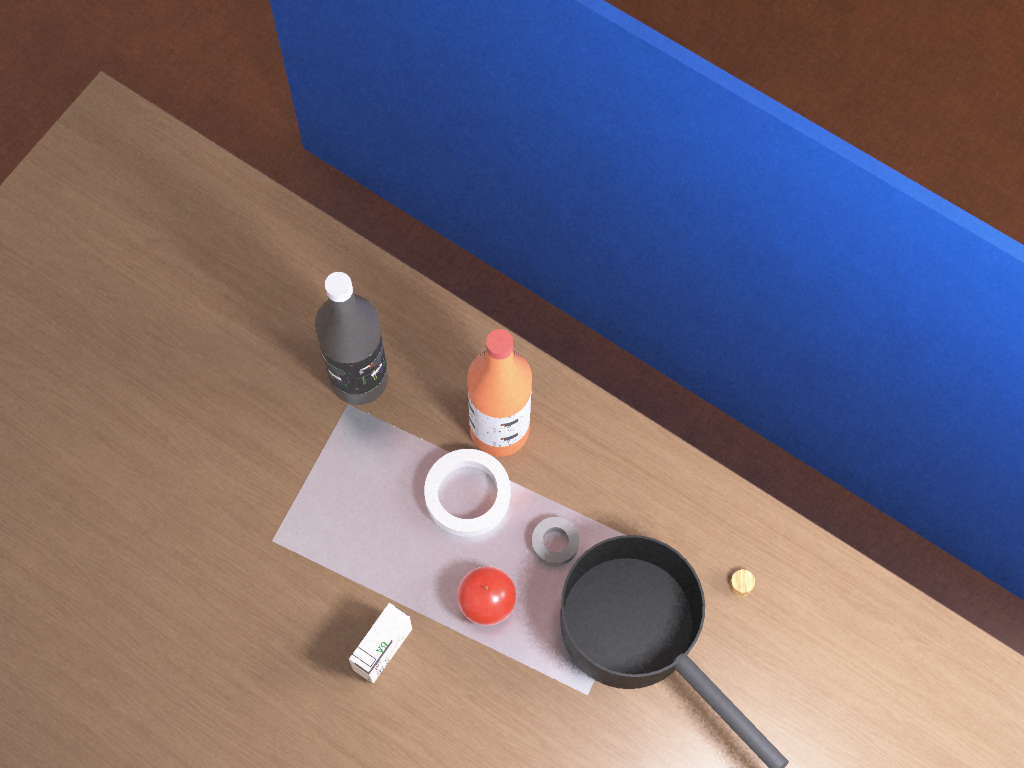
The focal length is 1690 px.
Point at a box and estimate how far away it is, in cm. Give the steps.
Pixel: (380, 643)
Endpoints: (359, 673), (403, 612)
Apparent size = sqrt((403 - 359)^2 + (673 - 612)^2) = 75 px
Real size: about 8.7 cm
Distance from the camera = focal length * real size / apparent size = 1690 * 8.7 / 75 = 196.0 cm
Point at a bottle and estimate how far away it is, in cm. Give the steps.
Pixel: (351, 343)
Endpoints: (319, 344), (380, 332)
Apparent size = sqrt((380 - 319)^2 + (344 - 332)^2) = 62 px
Real size: about 7.3 cm
Distance from the camera = focal length * real size / apparent size = 1690 * 7.3 / 62 = 199.0 cm
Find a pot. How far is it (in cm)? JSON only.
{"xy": [644, 625], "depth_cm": 206.8}
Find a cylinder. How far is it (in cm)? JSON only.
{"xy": [742, 583], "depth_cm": 206.8}
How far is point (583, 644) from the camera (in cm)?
205.9
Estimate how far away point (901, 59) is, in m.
3.232
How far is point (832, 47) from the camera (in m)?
3.240
